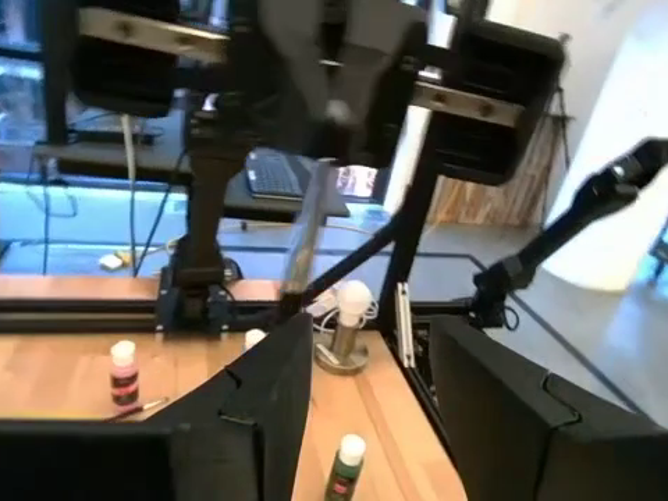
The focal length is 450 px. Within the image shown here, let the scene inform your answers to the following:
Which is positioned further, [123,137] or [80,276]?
[123,137]

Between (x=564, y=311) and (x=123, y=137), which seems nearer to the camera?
(x=123, y=137)

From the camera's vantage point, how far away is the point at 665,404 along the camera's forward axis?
2326mm

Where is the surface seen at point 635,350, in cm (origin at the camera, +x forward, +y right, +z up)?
(276.2, 185.2, -61.2)

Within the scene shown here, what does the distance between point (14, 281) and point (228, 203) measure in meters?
0.509

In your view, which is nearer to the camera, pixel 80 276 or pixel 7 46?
pixel 80 276

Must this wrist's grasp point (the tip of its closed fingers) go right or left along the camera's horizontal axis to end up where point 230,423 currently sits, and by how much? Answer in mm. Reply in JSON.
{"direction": "left", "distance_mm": 22}

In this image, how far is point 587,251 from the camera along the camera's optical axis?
3347mm

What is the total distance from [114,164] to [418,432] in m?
0.896

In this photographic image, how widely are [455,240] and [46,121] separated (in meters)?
3.315

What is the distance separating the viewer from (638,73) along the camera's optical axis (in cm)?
286.4

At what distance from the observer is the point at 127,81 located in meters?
0.176

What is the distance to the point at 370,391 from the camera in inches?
28.93

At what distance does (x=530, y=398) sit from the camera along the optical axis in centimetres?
6.5

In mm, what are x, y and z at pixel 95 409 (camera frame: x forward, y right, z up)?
(598, -323, -215)

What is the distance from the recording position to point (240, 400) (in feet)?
0.209

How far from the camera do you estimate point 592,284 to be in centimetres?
341.7

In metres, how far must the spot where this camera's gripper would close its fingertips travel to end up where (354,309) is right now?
0.631

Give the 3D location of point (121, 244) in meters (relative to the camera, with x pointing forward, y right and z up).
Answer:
(2.636, -1.254, 0.037)

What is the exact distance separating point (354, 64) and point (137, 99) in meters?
0.092

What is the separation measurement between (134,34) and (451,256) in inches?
137.99

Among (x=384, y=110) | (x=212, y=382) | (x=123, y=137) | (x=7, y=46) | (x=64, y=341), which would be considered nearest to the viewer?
(x=212, y=382)

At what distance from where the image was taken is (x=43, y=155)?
40.76 inches

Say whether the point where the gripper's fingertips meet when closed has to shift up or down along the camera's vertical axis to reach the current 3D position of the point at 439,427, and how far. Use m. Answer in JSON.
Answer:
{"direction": "down", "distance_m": 0.253}

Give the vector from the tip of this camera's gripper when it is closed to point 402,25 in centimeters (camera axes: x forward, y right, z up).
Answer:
(4.3, 1.4, 9.6)

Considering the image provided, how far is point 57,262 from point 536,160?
368.6 cm

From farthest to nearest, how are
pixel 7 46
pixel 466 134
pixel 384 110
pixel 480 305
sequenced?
pixel 7 46, pixel 480 305, pixel 466 134, pixel 384 110
